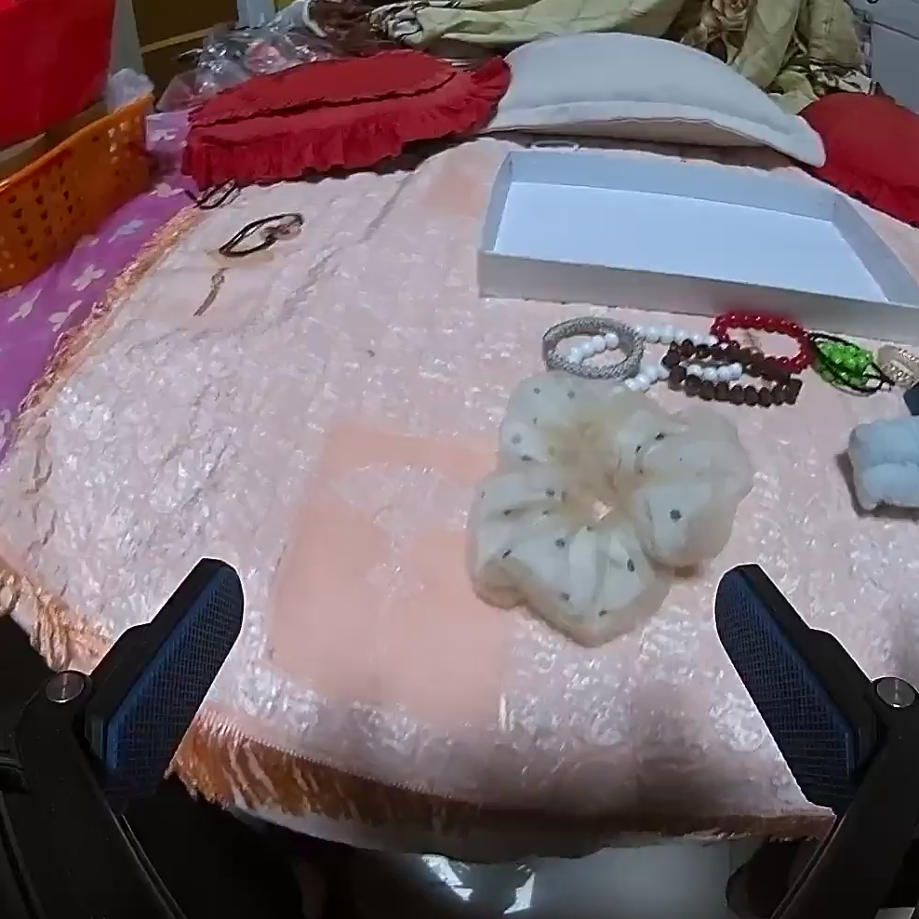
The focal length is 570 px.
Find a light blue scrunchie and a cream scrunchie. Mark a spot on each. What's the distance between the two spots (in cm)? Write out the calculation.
Light blue scrunchie: at (916, 459), depth ≈ 21.7 cm
Cream scrunchie: at (606, 488), depth ≈ 22.3 cm
Difference across the image ≈ 16.1 cm
Depth difference = 22.3 − 21.7 = 0.6 cm
Straight-line distance = √(difference across the image² + depth difference²) = √(16.1² + 0.6²) = 16.1 cm
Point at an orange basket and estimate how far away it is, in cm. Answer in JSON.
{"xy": [12, 228], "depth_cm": 40.0}
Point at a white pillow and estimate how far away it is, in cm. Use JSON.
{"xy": [596, 86], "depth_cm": 54.8}
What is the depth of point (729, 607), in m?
0.102
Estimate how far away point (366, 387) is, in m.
0.309
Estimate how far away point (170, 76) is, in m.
1.179
